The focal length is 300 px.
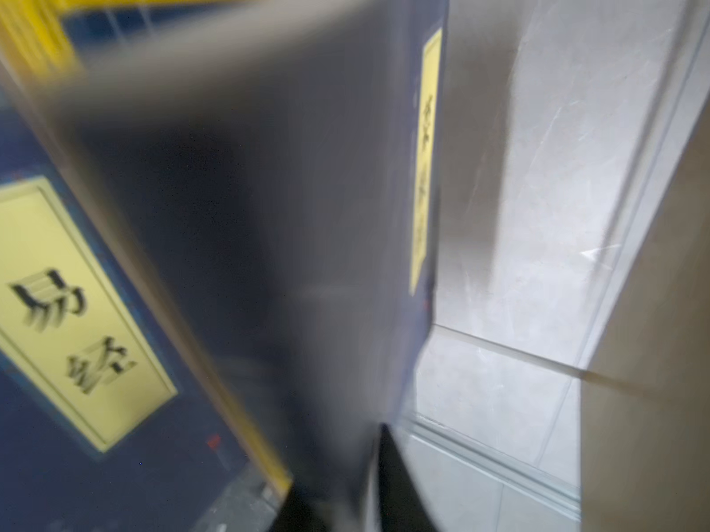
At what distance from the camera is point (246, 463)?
18.0 centimetres

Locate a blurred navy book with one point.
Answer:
(270, 231)

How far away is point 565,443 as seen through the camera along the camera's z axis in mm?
492

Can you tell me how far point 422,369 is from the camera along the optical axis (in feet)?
1.883

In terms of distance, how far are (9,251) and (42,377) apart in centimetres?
3.9

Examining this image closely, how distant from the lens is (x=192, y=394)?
0.140 meters

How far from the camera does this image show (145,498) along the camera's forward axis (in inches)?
5.21

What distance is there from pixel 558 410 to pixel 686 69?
1.398 feet

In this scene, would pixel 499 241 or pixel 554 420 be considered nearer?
pixel 499 241

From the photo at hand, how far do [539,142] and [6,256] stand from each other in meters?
0.383

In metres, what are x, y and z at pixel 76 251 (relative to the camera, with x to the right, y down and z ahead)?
(-0.088, -0.004, 0.094)

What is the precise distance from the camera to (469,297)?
0.442m

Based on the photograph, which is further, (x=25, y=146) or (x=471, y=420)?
(x=471, y=420)

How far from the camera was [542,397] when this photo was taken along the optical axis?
0.468 m

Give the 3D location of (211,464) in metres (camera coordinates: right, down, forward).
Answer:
(-0.076, 0.100, 0.159)

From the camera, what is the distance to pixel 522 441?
54.1 centimetres

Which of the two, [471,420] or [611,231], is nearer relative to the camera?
[611,231]

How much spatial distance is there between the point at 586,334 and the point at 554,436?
21.6 centimetres
